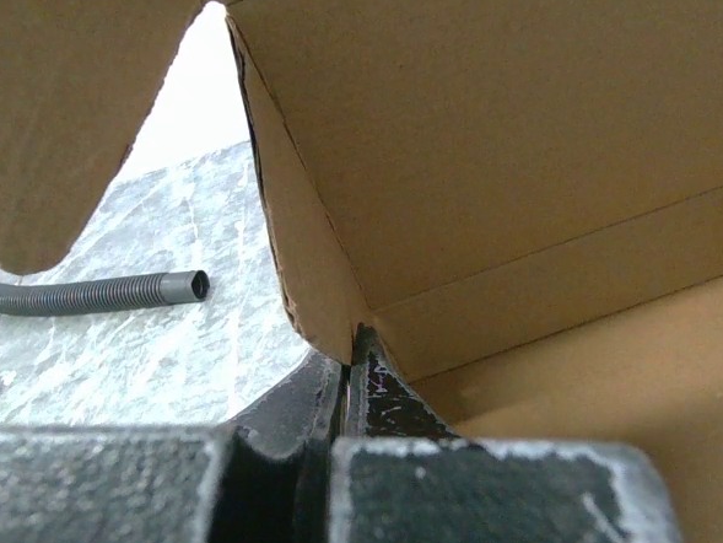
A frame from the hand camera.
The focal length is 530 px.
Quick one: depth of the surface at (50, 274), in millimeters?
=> 492 mm
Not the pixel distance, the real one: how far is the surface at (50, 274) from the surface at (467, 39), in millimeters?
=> 483 mm
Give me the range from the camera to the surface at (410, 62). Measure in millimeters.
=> 126 mm
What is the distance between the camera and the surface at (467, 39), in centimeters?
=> 12.6 cm
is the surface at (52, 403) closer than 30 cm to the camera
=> No
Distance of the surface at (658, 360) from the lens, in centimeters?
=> 25.7 cm
